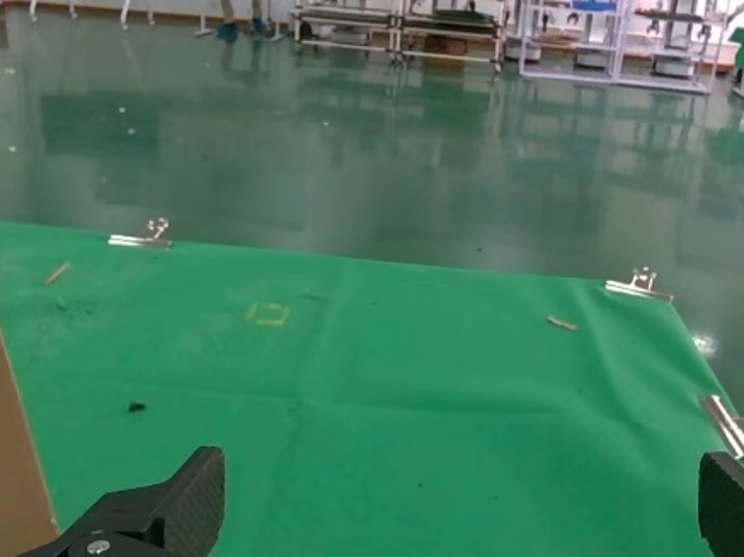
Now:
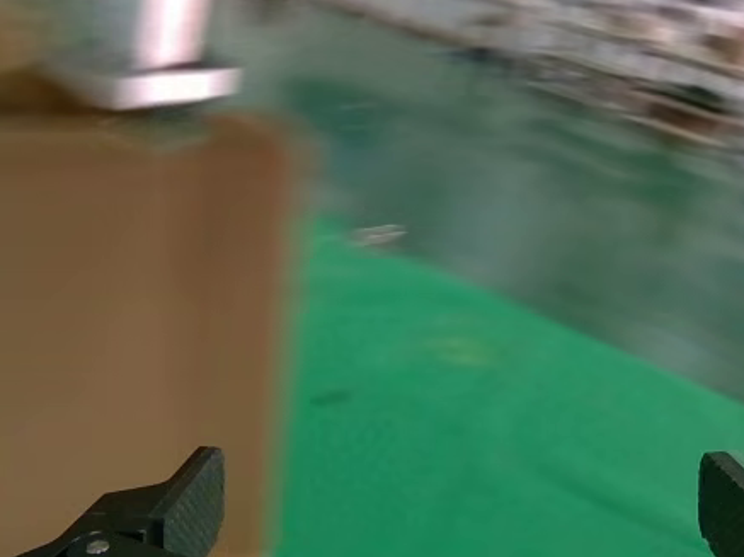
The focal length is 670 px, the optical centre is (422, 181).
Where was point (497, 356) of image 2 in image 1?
[310, 307]
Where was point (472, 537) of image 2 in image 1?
[318, 485]
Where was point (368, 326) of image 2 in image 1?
[165, 321]
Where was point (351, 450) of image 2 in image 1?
[171, 450]
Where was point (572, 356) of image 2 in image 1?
[384, 284]
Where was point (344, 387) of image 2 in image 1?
[150, 390]
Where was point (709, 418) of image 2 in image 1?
[519, 297]
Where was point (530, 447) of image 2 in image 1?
[359, 380]
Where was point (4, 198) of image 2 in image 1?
out of view
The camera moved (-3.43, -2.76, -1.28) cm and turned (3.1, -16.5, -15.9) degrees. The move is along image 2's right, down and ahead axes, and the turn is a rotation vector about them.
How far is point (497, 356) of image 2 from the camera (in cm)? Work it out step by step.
In image 1: (310, 307)
Lens distortion: small
Without the rotation = (310, 307) rotated by (-3.1, 16.5, 15.9) degrees = (466, 334)
Parallax in x = 466 - 497 = -31 px
Pixels from centre = 466 - 422 = 44 px
Depth = (focal length * move right - pixels from centre * move ahead) / parallax = (670 * (-3.43) - 44 * (-1.28)) / (-31) = (-2298.1 - (-56.32)) / (-31) = -2241.78 / (-31) = 72.3 cm
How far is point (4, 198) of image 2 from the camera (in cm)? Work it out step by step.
In image 1: out of view, so can't triangulate
Depth ~ 27.4 cm
